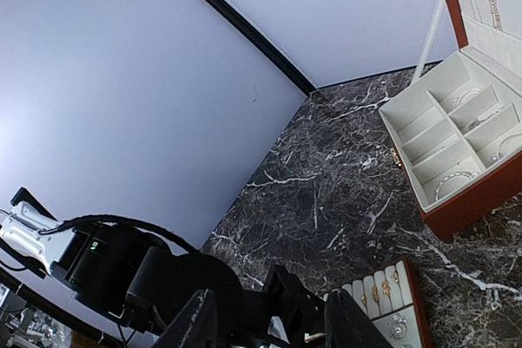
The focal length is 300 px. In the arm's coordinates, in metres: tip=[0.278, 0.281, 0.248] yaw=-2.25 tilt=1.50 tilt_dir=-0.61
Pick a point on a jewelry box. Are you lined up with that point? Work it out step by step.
Jewelry box: pixel (478, 162)
Where the gripper would land, going straight down: below the image
Offset right in the image ≈ 0.127 m
Offset up in the image ≈ 0.181 m
Image right, in the arm's axes = (cos(yaw), sin(yaw)) = (cos(-2.25), sin(-2.25)) = (-0.628, -0.778)
Image up, in the arm's axes = (-sin(yaw), cos(yaw)) = (0.778, -0.628)
Move = offset right × image right + offset up × image up = 0.127 × (-0.628, -0.778) + 0.181 × (0.778, -0.628) = (0.061, -0.212) m
Goal = tip + move = (0.278, 0.281) + (0.061, -0.212) = (0.339, 0.069) m
Distance to move = √(0.061² + (-0.212)²) = 0.221 m
Lined up (within 0.02 m)? 0.221 ≥ 0.02, so no
